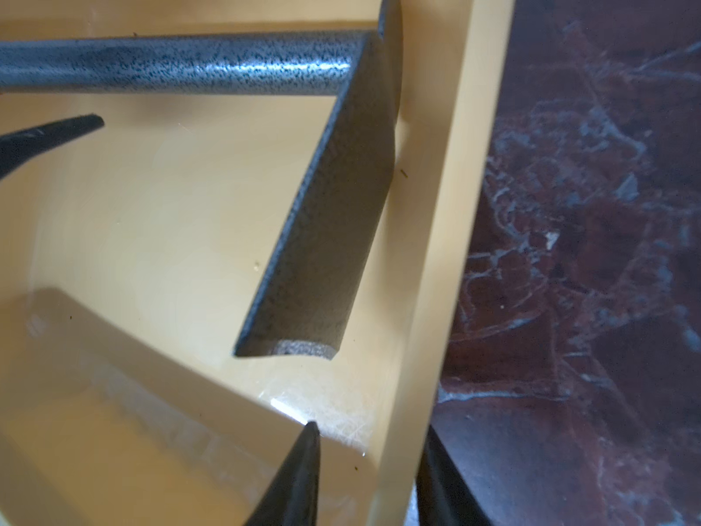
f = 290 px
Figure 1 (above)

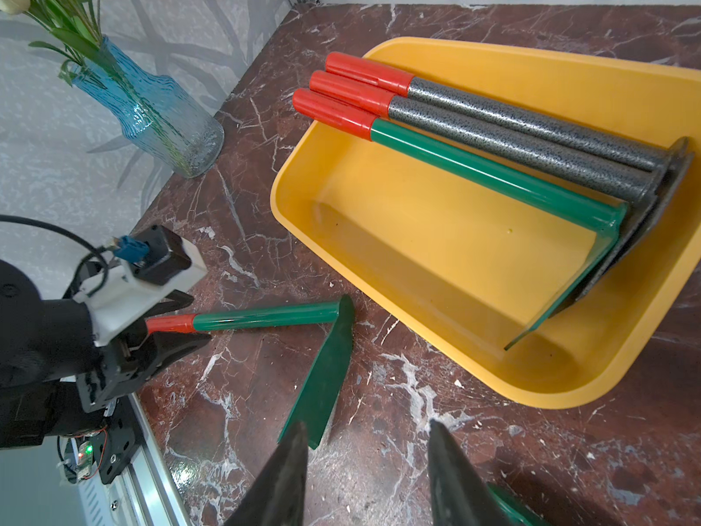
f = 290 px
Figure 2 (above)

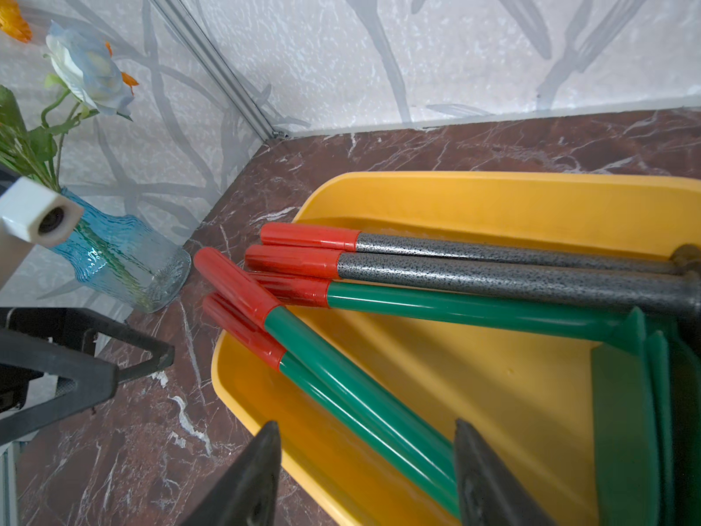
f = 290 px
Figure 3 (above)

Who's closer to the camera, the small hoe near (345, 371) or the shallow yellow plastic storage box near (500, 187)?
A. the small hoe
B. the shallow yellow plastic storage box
A

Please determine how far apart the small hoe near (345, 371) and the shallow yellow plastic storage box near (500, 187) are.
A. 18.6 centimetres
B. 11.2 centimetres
A

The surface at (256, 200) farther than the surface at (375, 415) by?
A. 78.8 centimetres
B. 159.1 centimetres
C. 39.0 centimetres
C

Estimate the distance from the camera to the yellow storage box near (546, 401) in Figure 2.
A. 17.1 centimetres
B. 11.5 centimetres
A

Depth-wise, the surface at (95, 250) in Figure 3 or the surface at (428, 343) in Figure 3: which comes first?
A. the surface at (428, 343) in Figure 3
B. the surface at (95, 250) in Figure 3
A

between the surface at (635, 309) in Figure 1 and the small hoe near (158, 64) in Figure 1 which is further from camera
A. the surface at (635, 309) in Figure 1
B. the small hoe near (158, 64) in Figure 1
B

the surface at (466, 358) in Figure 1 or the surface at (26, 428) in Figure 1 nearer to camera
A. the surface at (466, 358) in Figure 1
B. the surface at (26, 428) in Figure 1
A

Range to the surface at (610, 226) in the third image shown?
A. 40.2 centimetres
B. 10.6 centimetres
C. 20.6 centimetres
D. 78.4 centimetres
C

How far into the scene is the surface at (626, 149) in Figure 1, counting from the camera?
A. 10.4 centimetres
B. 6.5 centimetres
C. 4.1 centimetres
A

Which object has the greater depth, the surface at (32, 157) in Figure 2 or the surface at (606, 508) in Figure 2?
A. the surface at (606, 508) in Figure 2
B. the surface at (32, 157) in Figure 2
B

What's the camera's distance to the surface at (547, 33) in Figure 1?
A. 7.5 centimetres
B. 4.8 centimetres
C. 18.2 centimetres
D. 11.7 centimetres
D

